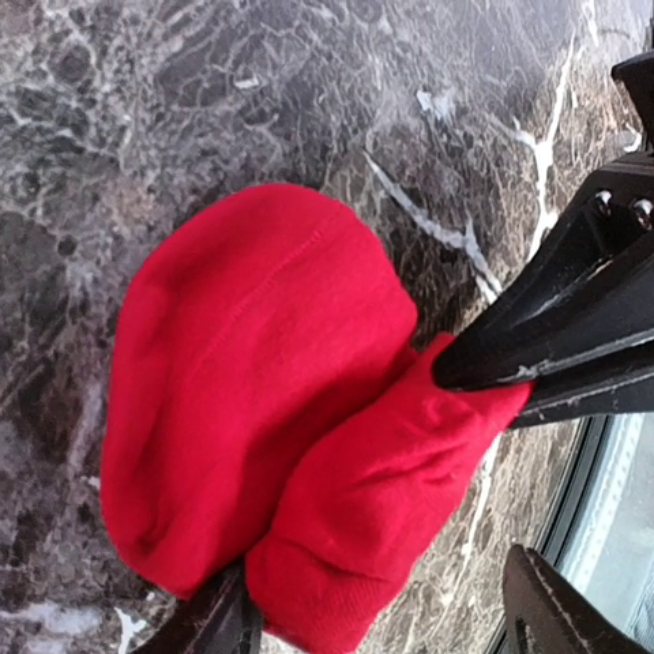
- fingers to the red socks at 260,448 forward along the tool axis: 0.6 centimetres
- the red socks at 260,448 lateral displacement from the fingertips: 2.3 centimetres left
